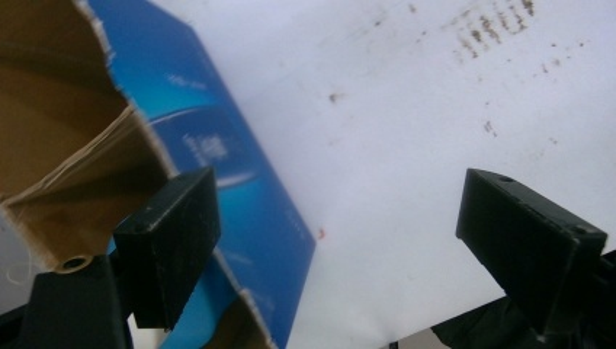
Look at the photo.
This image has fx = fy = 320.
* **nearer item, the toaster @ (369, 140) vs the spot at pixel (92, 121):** toaster not found
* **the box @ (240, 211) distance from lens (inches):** 8.1
